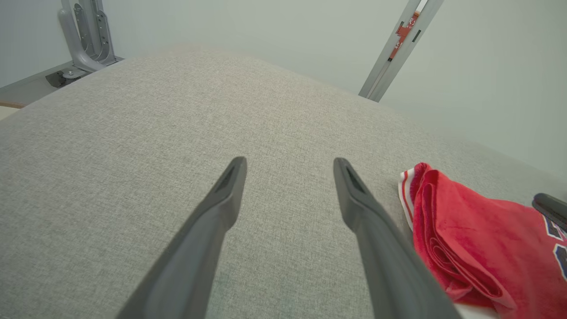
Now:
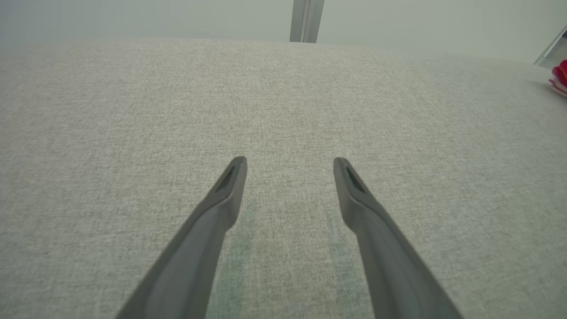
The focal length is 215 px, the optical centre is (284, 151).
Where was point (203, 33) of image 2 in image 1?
[298, 68]
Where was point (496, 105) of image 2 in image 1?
[499, 186]
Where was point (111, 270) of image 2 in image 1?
[275, 170]
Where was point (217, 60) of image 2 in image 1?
[323, 95]
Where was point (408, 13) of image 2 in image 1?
[464, 104]
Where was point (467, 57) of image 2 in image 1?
[496, 151]
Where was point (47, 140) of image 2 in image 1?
[239, 106]
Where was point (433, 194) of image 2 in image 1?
hidden
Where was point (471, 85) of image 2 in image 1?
[487, 168]
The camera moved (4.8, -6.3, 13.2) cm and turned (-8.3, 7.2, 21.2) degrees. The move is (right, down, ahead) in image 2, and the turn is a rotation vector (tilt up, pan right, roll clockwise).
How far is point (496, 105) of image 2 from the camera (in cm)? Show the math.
Same point in image 1: (499, 186)
Lens distortion: too large to triangulate
Depth by eye ≈ 23.7 cm
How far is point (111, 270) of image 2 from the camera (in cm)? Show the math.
Same point in image 1: (275, 170)
Lens distortion: too large to triangulate
Depth by eye ≈ 9.9 cm
